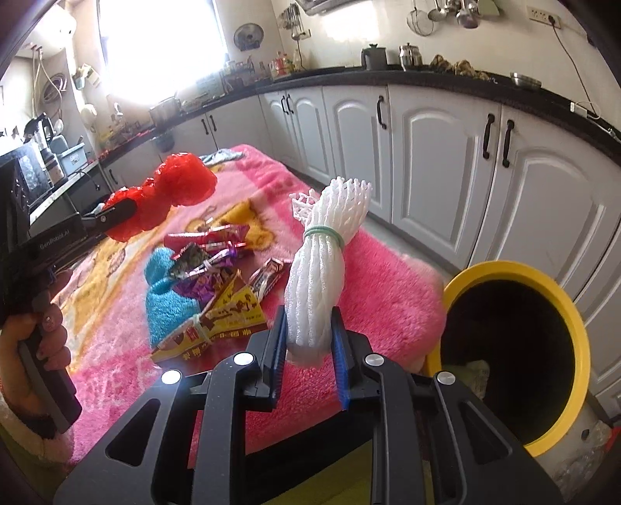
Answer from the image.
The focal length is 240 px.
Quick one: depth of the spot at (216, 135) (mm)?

The depth is 1466 mm.

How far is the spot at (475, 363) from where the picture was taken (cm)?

About 35.3 cm from the camera.

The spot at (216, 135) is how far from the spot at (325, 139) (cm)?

Best guess: 87.0 cm.

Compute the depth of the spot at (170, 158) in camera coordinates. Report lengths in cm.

Estimated at 18.3 cm.

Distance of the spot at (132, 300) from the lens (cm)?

27.4 cm, roughly.

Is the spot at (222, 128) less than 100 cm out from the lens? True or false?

False.

